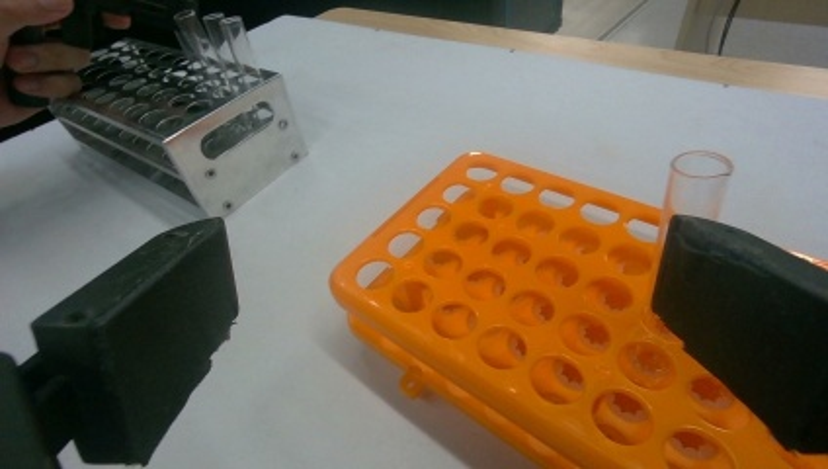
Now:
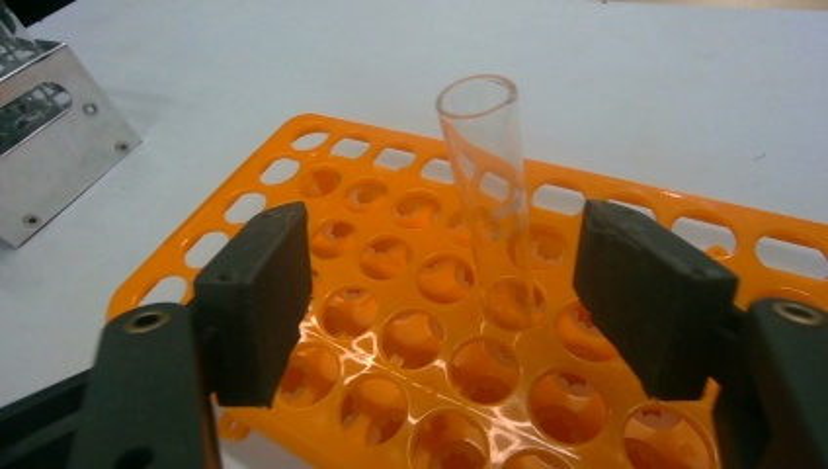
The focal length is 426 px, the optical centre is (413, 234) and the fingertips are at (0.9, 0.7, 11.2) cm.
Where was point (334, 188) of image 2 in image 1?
[508, 214]
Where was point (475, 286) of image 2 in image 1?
[635, 304]
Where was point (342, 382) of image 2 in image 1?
[532, 358]
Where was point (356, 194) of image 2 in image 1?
[523, 221]
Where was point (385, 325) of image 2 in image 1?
[561, 322]
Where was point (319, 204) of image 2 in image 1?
[496, 224]
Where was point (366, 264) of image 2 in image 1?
[539, 276]
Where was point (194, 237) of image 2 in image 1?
[393, 234]
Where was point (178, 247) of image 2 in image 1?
[383, 240]
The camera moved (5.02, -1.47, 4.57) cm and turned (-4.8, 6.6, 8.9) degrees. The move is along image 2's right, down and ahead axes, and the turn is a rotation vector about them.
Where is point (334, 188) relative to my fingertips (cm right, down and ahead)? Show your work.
In image 1: (508, 214)
Lens distortion: small
With the camera's turn undone = (508, 214) rotated by (4.8, -6.6, -8.9) degrees = (451, 168)
Shift in x = 451 - 334 = 117 px
Pixels from centre = 451 - 413 = 38 px
Depth = (focal length × move right - pixels from centre × move ahead) / shift = (426 × 5.02 - 38 × 4.57) / 117 = (2138.52 - 173.66) / 117 = 1964.86 / 117 = 16.8 cm
Right of the camera = (x - centre x) × depth / focal length = (334 - 413) × 16.8 / 426 = -3.1 cm
Down from the camera = (y - centre y) × depth / focal length = (188 - 234) × 16.8 / 426 = -1.8 cm
Offset = (right, down, depth) - fingertips = (-3.1, -1.8, 16.8) - (0.9, 0.7, 11.2) = (-4.0, -2.5, 5.6) cm
Between the fingers? no
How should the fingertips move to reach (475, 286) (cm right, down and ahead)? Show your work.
In image 1: (635, 304)
Lens distortion: small
With the camera's turn undone = (635, 304) rotated by (4.8, -6.6, -8.9) degrees = (580, 236)
Shift in x = 580 - 475 = 105 px
Pixels from centre = 580 - 413 = 167 px
Depth = (focal length × move right - pixels from centre × move ahead) / shift = (426 × 5.02 - 167 × 4.57) / 105 = (2138.52 - 763.19) / 105 = 1375.33 / 105 = 13.1 cm
Right of the camera = (x - centre x) × depth / focal length = (475 - 413) × 13.1 / 426 = 1.9 cm
Down from the camera = (y - centre y) × depth / focal length = (286 - 234) × 13.1 / 426 = 1.6 cm
Offset = (right, down, depth) - fingertips = (1.9, 1.6, 13.1) - (0.9, 0.7, 11.2) = (1.0, 0.9, 1.9) cm
Between the fingers? maybe
